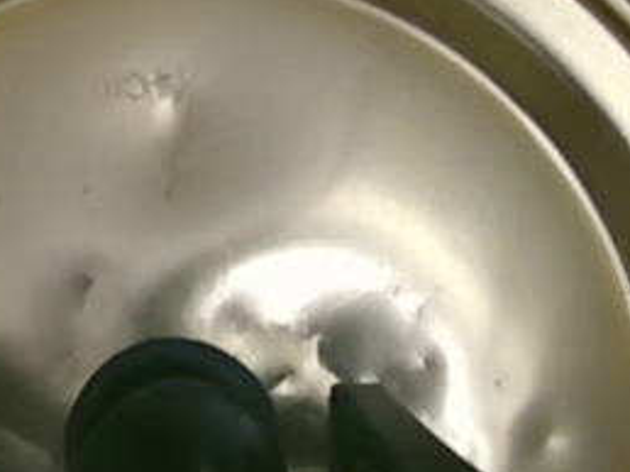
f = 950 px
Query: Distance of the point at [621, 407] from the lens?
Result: 145 millimeters from the camera.
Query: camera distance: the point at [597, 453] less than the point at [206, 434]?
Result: no
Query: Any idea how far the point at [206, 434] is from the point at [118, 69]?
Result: Around 53 millimeters.
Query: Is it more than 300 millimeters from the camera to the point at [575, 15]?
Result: no
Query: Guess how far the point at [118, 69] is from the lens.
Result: Estimated at 130 millimeters.
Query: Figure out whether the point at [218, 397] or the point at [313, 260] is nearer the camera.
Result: The point at [218, 397], I think.
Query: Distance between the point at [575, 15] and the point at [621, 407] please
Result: Just about 57 millimeters.
